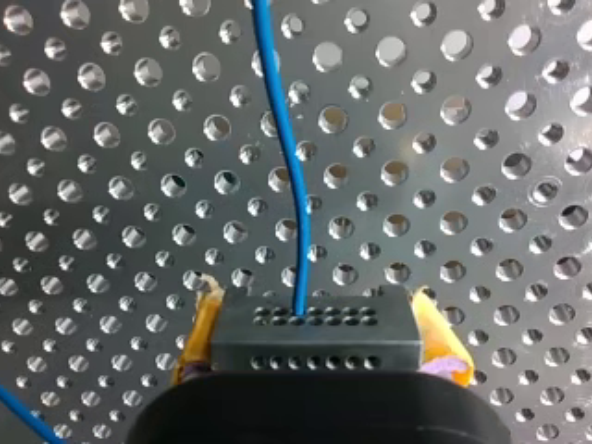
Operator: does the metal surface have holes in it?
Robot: Yes, it's covered in round holes.
Operator: From the camera, how far is the point located at (x=315, y=343), in mm?
Robot: approx. 113 mm
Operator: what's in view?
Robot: A perforated metal surface, blue cables, a grey block with rows of holes, orange-yellow pieces on either side of it, and a black part at the bottom edge.
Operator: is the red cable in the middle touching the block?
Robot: The cable in the middle is blue, not red, and it runs down to the block.
Operator: Tell me the distance between the camera and the surface at (x=459, y=108). I need it in mm.
Robot: approx. 183 mm
Operator: Does the surface at (x=491, y=400) lie beyond 330 mm of the camera? Write 1 for yes and 0 for no.
Robot: 0
Operator: What distance separates the surface at (x=320, y=215) from the camera, in mm?
Robot: approx. 203 mm
